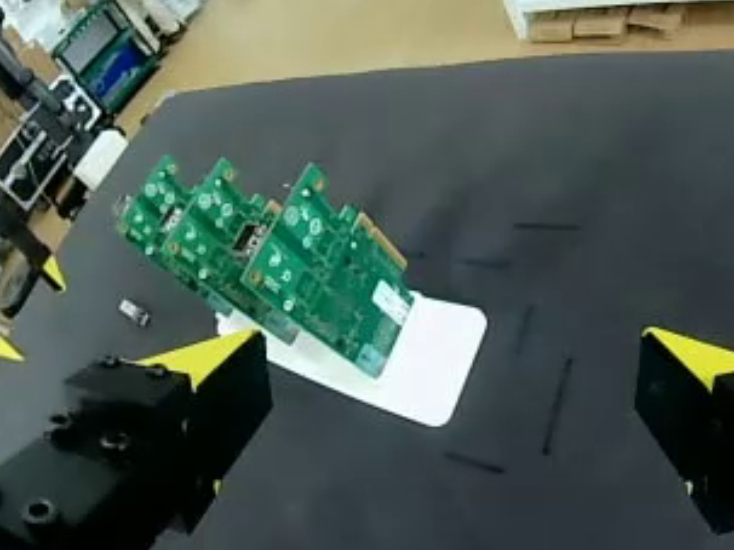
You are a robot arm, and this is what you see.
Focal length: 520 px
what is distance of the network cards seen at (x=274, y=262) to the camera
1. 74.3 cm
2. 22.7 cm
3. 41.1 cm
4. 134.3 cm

2.

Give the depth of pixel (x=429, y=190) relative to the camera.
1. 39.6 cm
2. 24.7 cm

1.

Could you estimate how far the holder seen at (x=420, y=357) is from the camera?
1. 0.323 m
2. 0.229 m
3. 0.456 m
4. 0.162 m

1.

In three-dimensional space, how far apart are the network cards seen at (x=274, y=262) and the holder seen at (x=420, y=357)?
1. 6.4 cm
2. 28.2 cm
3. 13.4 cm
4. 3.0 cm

3.

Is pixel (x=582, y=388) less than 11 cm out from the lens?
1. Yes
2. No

2.

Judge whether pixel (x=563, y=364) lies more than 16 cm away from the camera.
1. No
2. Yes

2.

